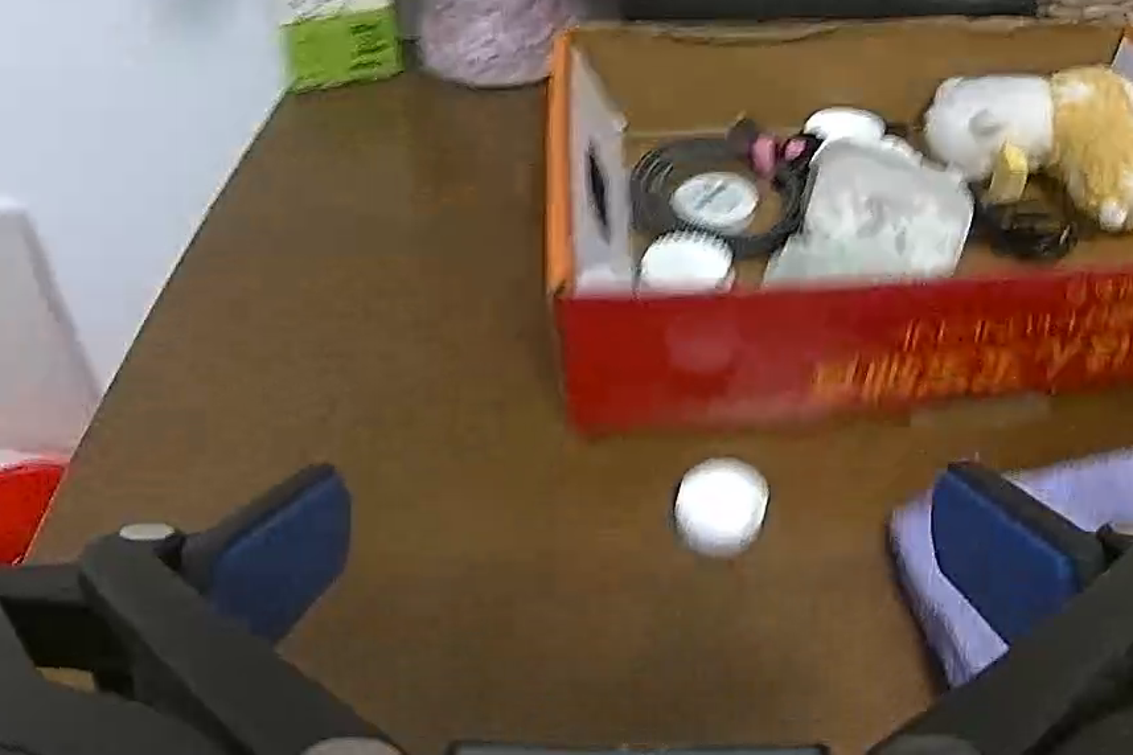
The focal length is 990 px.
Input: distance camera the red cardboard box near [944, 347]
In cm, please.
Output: 33.7cm
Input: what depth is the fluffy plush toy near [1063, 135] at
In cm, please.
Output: 46.3cm
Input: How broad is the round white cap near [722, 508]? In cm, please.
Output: 3.2cm
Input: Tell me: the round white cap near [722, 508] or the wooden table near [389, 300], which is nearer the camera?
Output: The round white cap
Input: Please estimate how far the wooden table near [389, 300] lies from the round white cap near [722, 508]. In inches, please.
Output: 7.4in
